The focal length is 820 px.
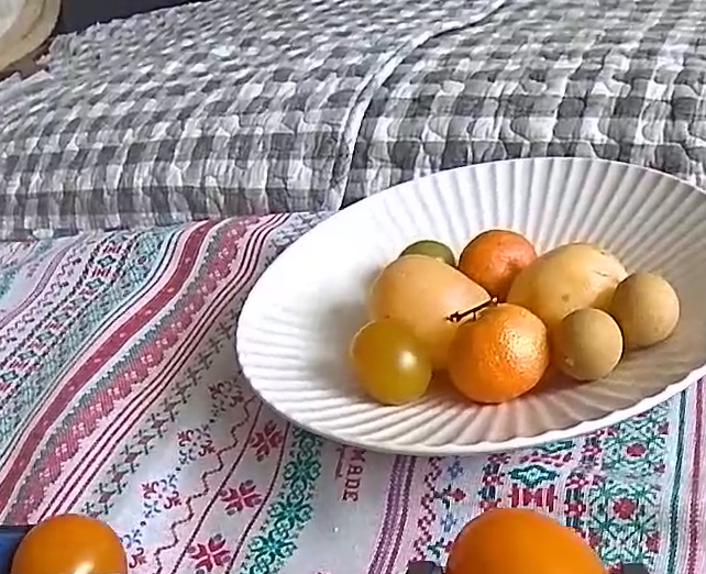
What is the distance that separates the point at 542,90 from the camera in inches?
17.43

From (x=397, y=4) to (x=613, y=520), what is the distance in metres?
0.58

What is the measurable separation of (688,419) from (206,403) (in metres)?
0.20

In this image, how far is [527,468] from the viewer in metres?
0.26

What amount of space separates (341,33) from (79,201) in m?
0.23

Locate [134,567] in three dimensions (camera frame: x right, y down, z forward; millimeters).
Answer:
(-83, 98, 280)

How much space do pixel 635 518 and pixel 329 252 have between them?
0.20 m

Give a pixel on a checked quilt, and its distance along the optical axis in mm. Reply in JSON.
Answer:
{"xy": [480, 87], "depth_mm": 463}

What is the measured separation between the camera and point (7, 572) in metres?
0.21

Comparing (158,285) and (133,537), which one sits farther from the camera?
(158,285)

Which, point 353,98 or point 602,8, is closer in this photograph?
point 353,98

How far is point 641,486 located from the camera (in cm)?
23.8

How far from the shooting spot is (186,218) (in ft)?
1.69

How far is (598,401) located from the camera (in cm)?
25.4

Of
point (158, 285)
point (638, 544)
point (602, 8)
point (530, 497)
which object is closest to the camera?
point (638, 544)

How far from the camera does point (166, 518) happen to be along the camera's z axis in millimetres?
298

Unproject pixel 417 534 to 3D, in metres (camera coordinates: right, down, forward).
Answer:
(0.020, 0.082, 0.263)

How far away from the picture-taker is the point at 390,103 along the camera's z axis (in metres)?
0.48

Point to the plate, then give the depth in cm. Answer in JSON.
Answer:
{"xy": [282, 351], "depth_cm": 32.5}
